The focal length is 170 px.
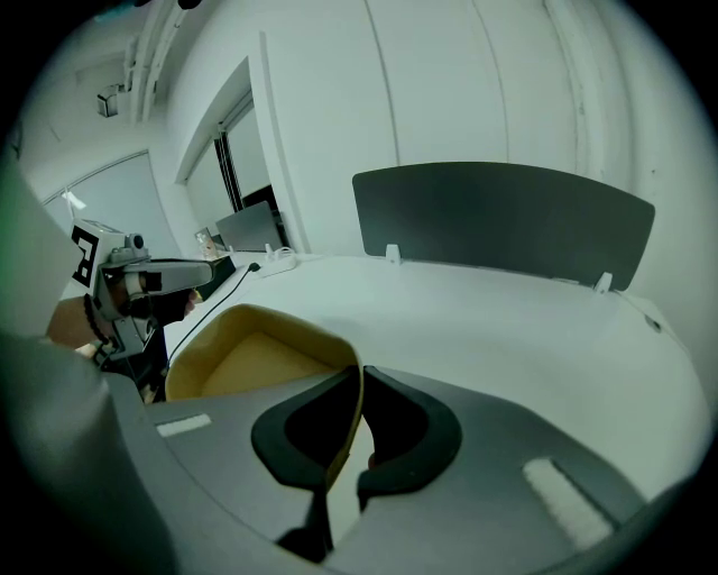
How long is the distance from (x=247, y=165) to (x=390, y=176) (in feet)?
3.752

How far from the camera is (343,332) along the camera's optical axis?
300 millimetres

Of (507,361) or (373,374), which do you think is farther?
(507,361)

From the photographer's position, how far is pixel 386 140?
399 mm

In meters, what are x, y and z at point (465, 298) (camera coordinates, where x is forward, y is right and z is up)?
(0.317, 0.214, -0.028)

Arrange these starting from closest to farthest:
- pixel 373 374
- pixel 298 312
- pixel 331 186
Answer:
1. pixel 373 374
2. pixel 298 312
3. pixel 331 186

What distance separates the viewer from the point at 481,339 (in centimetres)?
23.2

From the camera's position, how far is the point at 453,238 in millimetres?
369

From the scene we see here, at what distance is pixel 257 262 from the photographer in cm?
72.7

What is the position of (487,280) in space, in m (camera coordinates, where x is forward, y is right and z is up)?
(0.347, 0.299, 0.010)

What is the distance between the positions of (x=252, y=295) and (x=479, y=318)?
583 mm

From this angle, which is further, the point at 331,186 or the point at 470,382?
the point at 331,186

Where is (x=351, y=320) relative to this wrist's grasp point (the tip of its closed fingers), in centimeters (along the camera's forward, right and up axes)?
(21.7, -1.1, -1.7)

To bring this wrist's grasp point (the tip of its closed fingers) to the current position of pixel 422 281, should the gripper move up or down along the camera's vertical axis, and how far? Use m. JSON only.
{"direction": "up", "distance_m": 0.061}

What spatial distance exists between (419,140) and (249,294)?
2.206 ft

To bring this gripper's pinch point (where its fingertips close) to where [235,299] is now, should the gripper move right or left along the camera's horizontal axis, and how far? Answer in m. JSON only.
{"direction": "left", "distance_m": 0.400}

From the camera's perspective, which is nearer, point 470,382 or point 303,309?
point 470,382

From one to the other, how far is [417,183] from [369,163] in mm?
214

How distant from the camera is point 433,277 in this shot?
39.3 cm

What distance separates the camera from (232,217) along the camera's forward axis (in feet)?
2.627

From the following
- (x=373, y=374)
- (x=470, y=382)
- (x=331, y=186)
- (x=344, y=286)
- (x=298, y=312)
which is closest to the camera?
(x=373, y=374)

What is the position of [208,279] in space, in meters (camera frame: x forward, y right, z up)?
(0.155, -0.175, 0.006)

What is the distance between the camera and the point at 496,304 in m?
0.282

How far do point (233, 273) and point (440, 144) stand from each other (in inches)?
35.97

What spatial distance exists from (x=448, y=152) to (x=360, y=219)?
30.4 centimetres

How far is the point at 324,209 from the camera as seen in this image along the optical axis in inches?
24.54

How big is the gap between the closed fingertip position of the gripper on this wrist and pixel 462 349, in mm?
208
